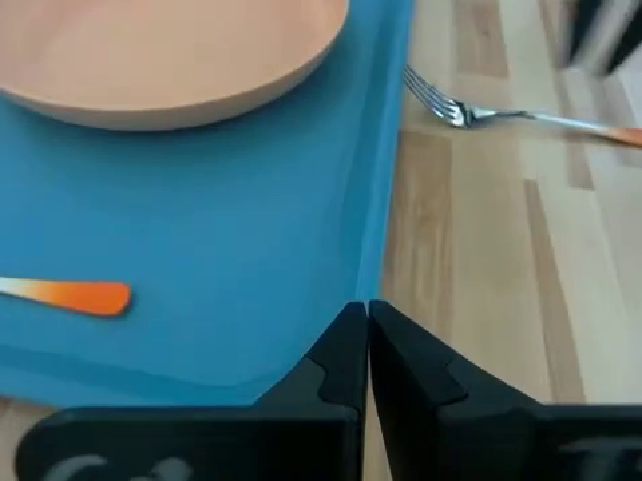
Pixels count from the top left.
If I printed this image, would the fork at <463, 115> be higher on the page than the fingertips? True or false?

true

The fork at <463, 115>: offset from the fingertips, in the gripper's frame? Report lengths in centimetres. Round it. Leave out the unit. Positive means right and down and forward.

[8, -4, 21]

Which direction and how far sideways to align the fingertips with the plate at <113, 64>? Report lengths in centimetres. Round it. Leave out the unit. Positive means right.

-16

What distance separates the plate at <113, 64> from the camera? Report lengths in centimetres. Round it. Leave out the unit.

29

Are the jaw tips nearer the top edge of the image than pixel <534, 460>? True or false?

true

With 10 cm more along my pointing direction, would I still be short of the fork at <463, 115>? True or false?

true

